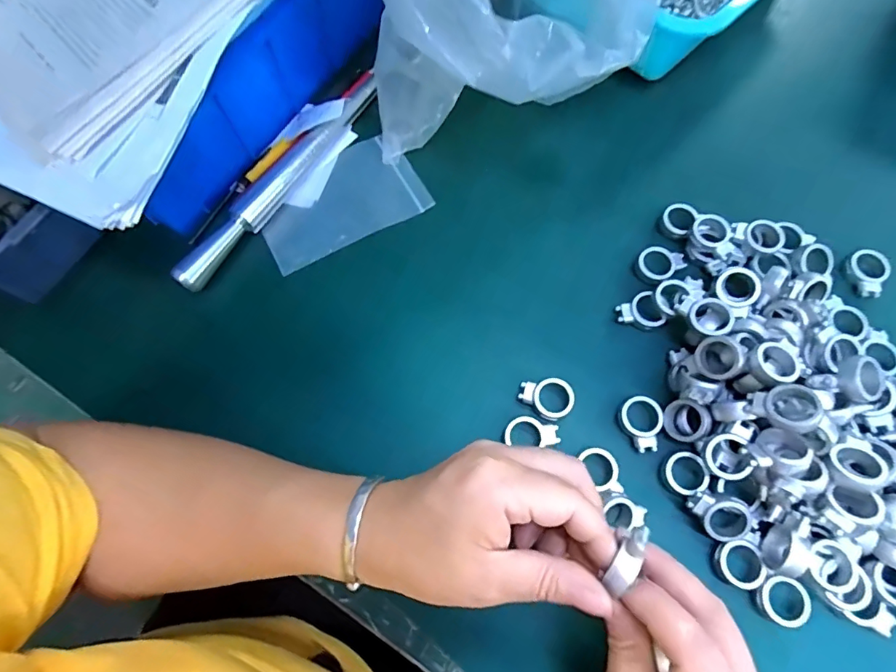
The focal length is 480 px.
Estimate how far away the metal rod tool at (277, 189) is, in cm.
36.1
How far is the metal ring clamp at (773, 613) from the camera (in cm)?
26.8
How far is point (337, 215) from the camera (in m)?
0.362
